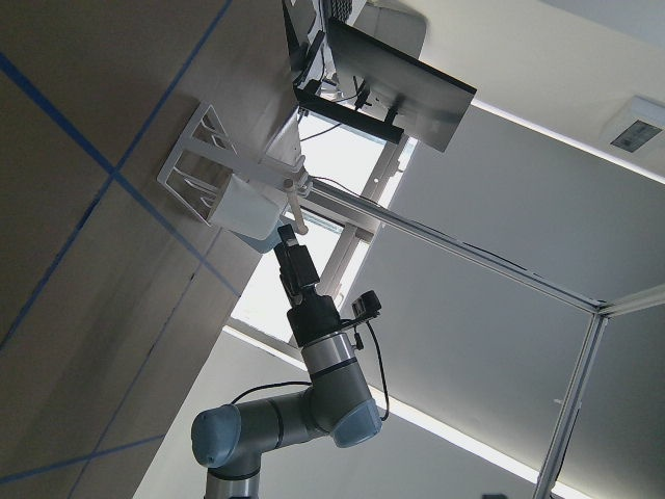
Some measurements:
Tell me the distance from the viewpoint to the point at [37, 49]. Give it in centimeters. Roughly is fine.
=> 39
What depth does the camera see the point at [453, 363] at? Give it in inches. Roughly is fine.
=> 99
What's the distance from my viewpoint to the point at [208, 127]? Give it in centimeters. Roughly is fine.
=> 72
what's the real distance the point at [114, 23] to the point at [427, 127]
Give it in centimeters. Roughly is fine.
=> 87
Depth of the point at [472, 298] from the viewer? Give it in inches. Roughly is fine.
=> 101
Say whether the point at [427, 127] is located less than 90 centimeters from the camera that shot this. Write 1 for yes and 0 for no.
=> 0
